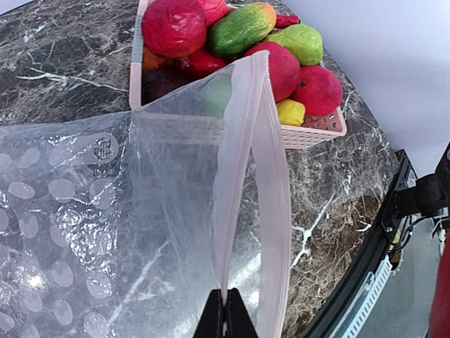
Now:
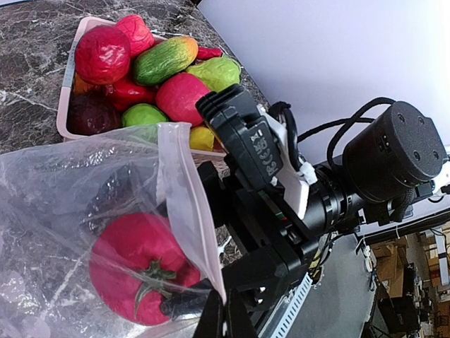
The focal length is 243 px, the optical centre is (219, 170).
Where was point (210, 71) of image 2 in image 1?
[291, 39]
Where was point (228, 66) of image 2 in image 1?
[310, 34]
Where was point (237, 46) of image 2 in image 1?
[304, 15]
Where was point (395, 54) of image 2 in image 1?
out of view
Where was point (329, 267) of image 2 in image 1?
[408, 253]
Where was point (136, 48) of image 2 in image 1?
[210, 17]
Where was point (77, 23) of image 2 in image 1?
[135, 1]
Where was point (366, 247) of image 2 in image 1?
[442, 230]
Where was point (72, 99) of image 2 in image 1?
[143, 76]
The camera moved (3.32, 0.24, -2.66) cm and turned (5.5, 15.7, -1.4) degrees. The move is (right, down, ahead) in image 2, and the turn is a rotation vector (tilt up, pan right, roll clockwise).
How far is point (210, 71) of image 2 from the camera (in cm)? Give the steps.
Match in image 1: (291, 39)
Lens distortion: too large to triangulate
Depth ≈ 35.4 cm
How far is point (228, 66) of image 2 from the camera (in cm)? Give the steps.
Match in image 1: (310, 34)
Lens distortion: too large to triangulate
Depth ≈ 35.7 cm
